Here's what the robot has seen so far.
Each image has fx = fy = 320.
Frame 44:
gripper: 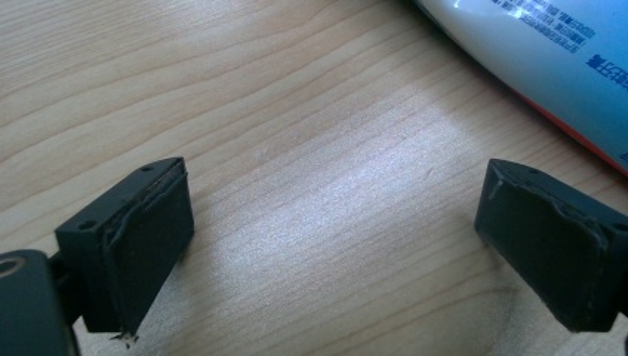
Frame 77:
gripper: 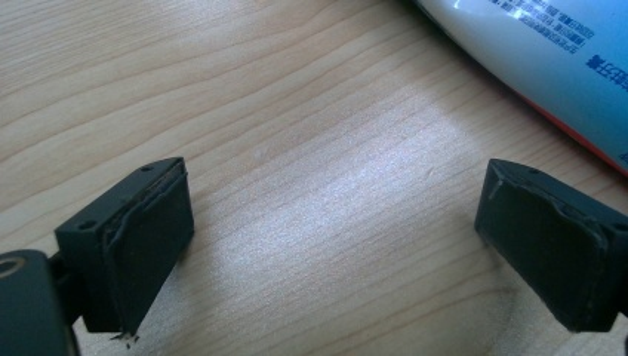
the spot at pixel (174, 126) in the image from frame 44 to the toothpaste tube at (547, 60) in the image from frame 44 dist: 12.8 cm
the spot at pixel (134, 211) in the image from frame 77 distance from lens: 6.5 cm
